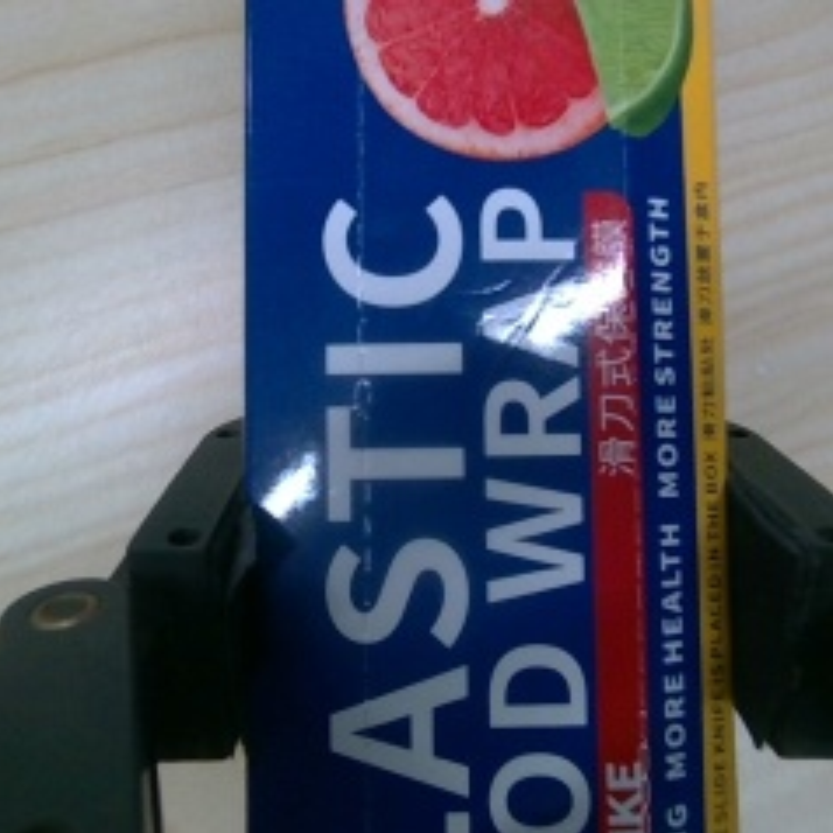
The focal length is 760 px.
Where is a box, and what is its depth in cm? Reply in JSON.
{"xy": [491, 691], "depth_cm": 8.1}
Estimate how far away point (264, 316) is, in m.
0.084
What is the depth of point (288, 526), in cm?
8.2
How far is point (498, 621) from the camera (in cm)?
8.1
